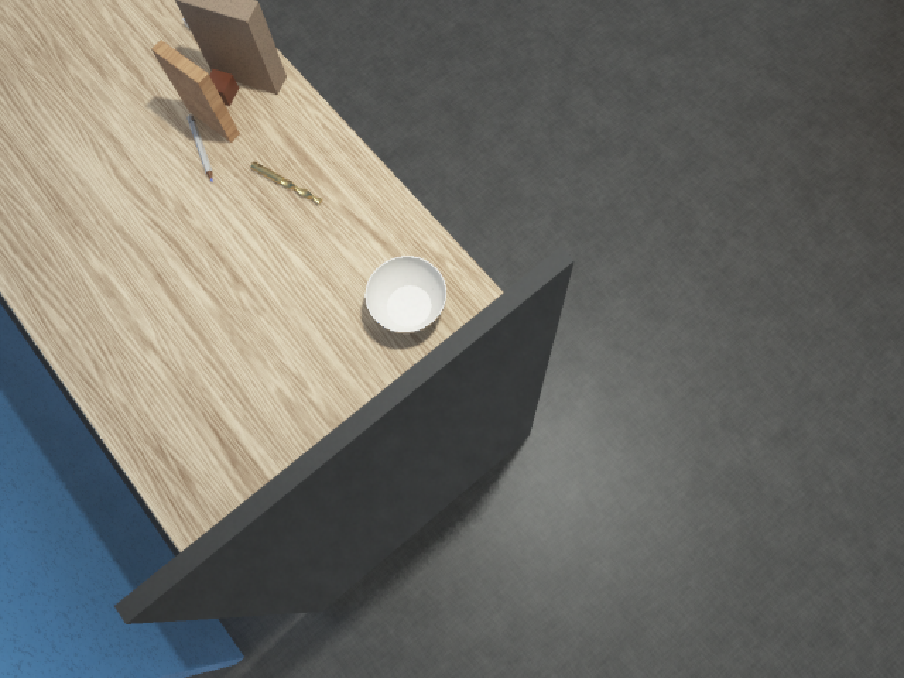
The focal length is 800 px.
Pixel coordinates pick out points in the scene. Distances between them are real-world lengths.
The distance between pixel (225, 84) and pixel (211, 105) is 96 mm.
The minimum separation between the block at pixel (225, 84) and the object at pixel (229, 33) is 8 mm.
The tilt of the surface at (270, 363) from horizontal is 0°.
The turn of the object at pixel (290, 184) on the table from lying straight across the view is 31°.
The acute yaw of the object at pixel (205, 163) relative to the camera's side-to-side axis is 68°.
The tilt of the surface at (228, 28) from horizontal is 90°.
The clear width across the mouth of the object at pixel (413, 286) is 99 mm.
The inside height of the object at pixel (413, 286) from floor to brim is 45 mm.
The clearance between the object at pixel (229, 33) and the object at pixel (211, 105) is 51 mm.
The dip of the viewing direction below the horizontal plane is 72°.
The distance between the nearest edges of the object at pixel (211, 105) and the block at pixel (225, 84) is 15 mm.
